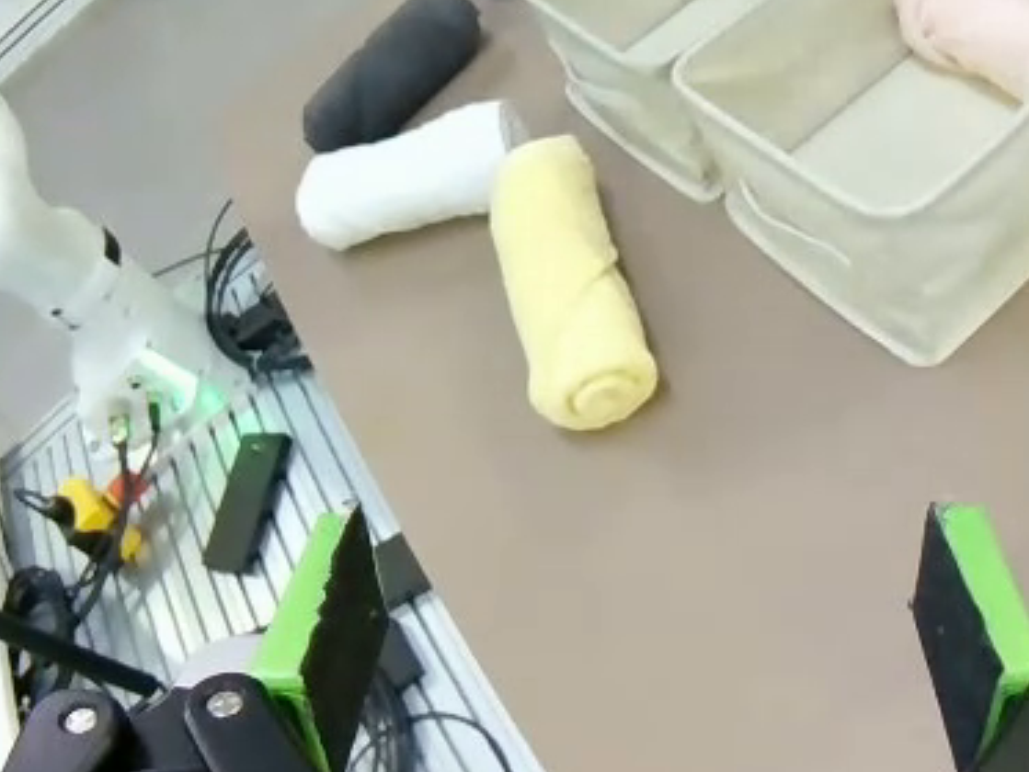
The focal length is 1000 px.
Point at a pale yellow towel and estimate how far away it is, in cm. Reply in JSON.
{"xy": [591, 368], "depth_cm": 62.7}
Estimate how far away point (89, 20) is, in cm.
374.6
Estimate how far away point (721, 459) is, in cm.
63.3
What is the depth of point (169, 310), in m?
1.036
